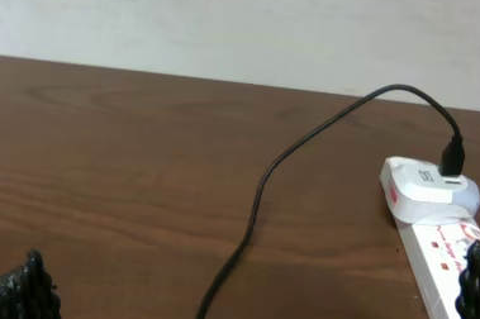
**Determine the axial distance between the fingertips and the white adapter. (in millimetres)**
209

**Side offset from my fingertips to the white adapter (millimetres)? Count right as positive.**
+146

